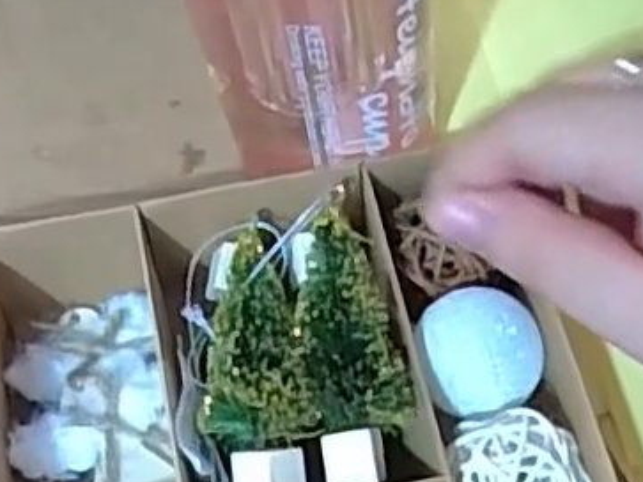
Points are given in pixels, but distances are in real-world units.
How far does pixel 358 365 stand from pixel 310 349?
0.048 feet

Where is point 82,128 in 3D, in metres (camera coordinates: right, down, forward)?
(-0.087, -0.041, 0.386)

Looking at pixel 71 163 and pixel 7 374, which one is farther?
pixel 71 163

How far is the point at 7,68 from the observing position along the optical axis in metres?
0.403

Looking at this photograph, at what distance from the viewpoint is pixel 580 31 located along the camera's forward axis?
1.294 feet

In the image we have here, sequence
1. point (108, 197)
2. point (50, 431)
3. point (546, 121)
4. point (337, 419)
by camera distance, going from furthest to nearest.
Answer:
point (108, 197)
point (50, 431)
point (337, 419)
point (546, 121)

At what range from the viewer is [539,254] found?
0.243 metres

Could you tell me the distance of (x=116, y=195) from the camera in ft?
1.219

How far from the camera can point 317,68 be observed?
284mm

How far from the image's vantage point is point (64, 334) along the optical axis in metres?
0.330

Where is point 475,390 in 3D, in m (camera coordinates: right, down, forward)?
(0.045, 0.043, 0.304)

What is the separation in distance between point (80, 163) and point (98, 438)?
0.355ft

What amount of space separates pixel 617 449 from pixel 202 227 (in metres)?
0.146

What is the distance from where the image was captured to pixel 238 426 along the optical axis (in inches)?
11.28

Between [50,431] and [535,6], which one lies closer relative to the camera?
[50,431]

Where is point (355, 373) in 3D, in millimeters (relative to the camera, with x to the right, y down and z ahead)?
(9, 35, 282)

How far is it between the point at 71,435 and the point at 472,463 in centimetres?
11.9

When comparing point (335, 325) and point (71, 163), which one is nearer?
point (335, 325)

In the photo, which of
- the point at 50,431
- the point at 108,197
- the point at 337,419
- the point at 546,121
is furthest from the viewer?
the point at 108,197

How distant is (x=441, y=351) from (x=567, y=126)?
95mm

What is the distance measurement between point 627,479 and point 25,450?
0.181m

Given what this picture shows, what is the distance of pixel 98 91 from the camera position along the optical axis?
39.4 cm

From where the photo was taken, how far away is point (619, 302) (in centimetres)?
23.1
